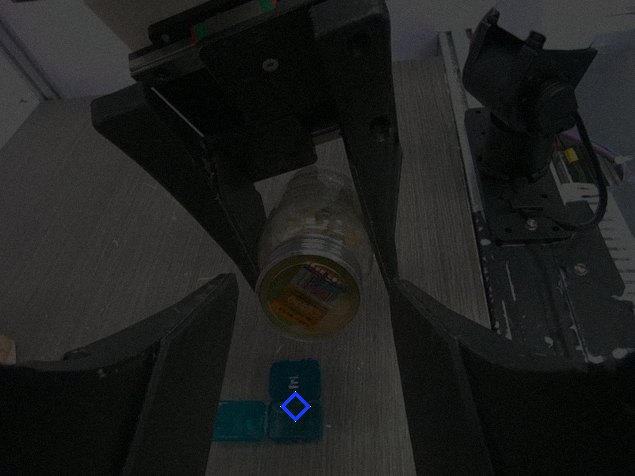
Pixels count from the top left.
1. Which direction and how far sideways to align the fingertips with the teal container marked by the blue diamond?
left 0.015 m
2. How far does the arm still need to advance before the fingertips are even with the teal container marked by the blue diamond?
roughly 0.005 m
